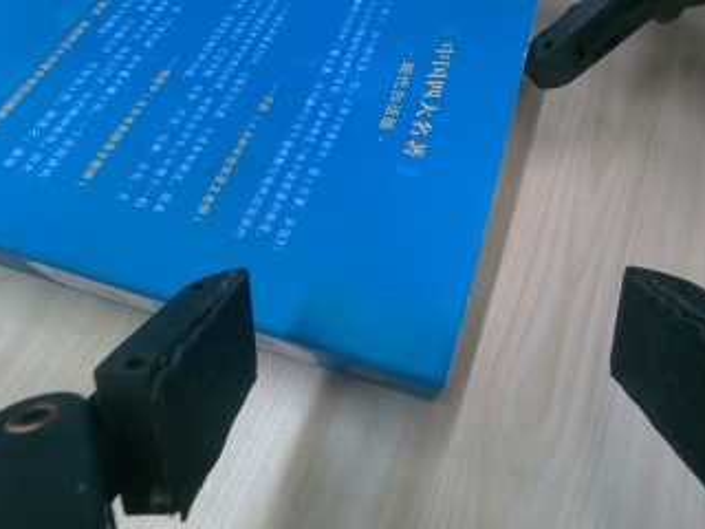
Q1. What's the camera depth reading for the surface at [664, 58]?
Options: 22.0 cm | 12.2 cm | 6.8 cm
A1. 22.0 cm

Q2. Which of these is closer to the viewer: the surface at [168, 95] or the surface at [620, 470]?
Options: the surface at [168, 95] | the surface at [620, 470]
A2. the surface at [620, 470]

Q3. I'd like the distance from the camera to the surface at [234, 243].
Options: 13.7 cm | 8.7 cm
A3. 13.7 cm

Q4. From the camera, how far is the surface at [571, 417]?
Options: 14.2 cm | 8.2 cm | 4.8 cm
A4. 14.2 cm

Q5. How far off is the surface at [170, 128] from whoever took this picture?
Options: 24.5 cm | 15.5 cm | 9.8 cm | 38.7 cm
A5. 15.5 cm

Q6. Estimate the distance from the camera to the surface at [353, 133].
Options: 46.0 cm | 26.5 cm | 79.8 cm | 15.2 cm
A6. 15.2 cm

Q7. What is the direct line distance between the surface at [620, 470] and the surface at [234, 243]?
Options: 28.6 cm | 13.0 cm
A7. 13.0 cm

